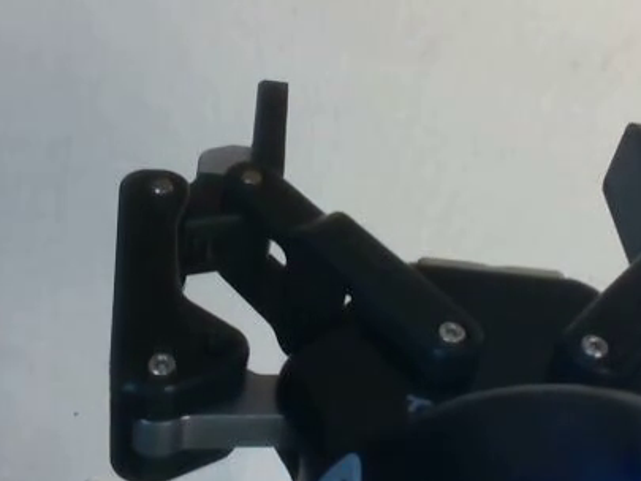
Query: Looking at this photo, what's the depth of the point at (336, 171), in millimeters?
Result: 589
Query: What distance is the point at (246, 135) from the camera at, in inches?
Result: 22.6
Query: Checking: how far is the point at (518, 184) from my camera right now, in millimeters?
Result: 591
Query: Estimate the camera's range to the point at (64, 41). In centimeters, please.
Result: 54.2
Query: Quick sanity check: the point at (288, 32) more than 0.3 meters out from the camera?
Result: yes
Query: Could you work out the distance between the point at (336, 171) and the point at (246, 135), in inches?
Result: 2.3
